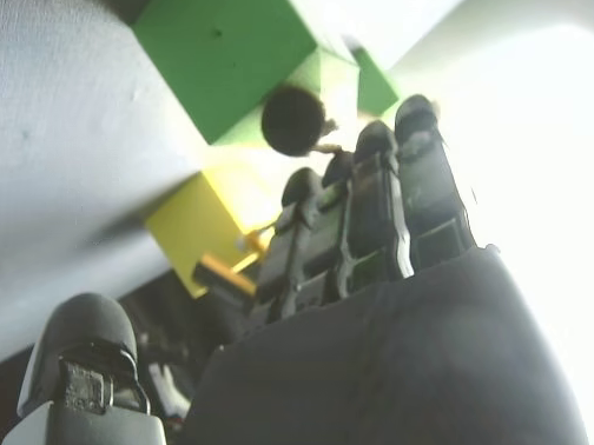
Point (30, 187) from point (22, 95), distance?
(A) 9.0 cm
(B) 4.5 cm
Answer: A
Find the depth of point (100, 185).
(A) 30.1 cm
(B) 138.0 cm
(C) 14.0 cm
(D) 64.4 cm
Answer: A
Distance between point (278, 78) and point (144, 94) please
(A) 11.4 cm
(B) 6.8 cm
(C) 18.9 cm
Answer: A
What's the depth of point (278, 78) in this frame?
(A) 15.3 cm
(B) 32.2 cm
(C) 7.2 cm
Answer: A
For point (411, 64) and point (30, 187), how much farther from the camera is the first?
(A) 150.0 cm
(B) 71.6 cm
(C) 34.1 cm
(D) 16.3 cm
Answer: C
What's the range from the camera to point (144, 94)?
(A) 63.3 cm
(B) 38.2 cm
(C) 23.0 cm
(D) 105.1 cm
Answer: C
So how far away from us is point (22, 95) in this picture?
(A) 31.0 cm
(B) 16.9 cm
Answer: B
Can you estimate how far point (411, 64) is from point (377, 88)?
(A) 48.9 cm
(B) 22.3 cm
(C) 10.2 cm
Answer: B
